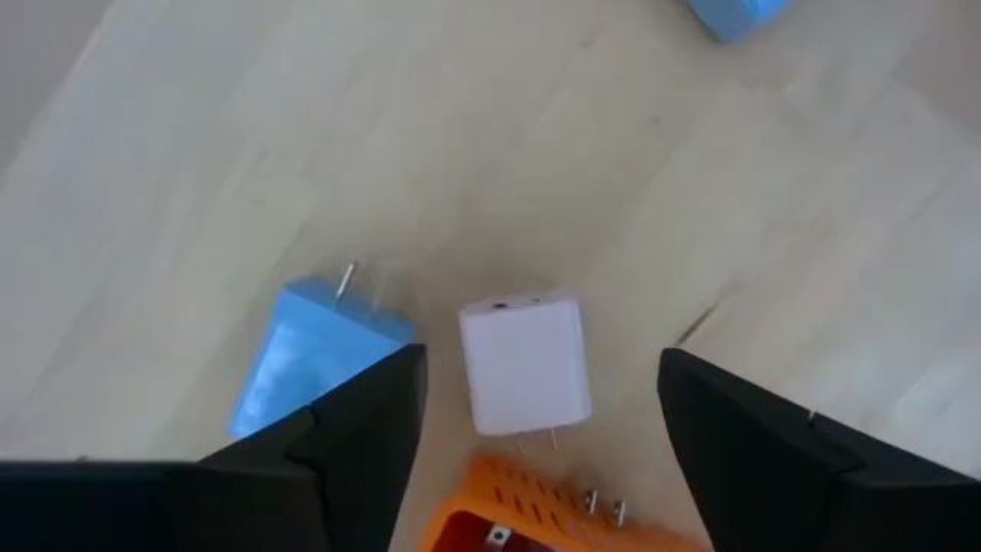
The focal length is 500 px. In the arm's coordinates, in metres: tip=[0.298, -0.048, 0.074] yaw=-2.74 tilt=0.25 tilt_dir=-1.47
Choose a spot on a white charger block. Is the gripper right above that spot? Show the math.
White charger block: at (523, 328)
Where the gripper would land: (514, 321)
Gap right in the image ~ 0.002 m
Gap up in the image ~ -0.002 m
Image right, in the arm's axes = (cos(yaw), sin(yaw)) = (cos(-2.74), sin(-2.74)) = (-0.920, -0.391)
Image up, in the arm's axes = (-sin(yaw), cos(yaw)) = (0.391, -0.920)
Move = gap right * image right + gap up * image up = 0.002 * (-0.920, -0.391) + (-0.002) * (0.391, -0.920) = (-0.003, 0.001) m
Target = tip + move = (0.298, -0.048) + (-0.003, 0.001) = (0.295, -0.047) m
Distance to move = sqrt((-0.003)**2 + 0.001**2) = 0.003 m
Lined up (within 0.02 m)? 0.003 < 0.02, so yes
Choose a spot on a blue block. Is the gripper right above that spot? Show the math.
Blue block: at (328, 338)
Where the gripper would land: (514, 321)
Gap right in the image ~ -0.061 m
Gap up in the image ~ -0.005 m
Image right, in the arm's axes = (cos(yaw), sin(yaw)) = (cos(-2.74), sin(-2.74)) = (-0.920, -0.391)
Image up, in the arm's axes = (-sin(yaw), cos(yaw)) = (0.391, -0.920)
Move = gap right * image right + gap up * image up = -0.061 * (-0.920, -0.391) + (-0.005) * (0.391, -0.920) = (0.054, 0.028) m
Target = tip + move = (0.298, -0.048) + (0.054, 0.028) = (0.352, -0.020) m
Distance to move = sqrt(0.054**2 + 0.028**2) = 0.061 m
Lined up (within 0.02 m)? 0.061 >= 0.02, so no
